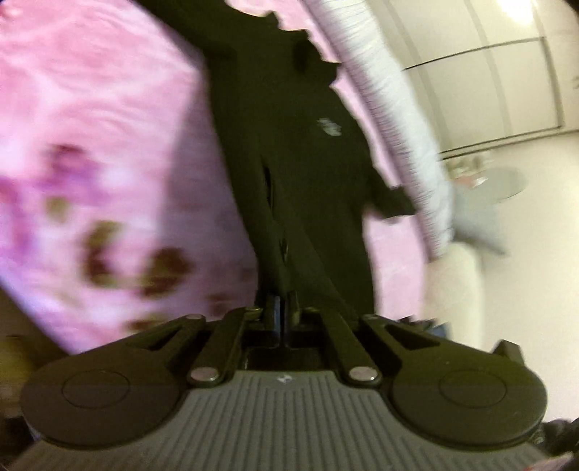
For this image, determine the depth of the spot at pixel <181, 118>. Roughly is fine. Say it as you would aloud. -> twenty-four centimetres
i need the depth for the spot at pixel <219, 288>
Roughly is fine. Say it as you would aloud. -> twenty-five centimetres
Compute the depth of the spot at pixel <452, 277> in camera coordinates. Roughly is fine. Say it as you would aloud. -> one hundred eight centimetres
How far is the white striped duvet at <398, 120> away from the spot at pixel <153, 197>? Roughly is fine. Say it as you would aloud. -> eighty-nine centimetres
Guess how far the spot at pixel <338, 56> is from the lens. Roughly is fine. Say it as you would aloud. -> seventy-two centimetres
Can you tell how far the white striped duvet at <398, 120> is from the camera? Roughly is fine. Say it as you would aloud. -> eighty-four centimetres
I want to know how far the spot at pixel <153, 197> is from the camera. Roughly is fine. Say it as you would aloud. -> twenty-one centimetres
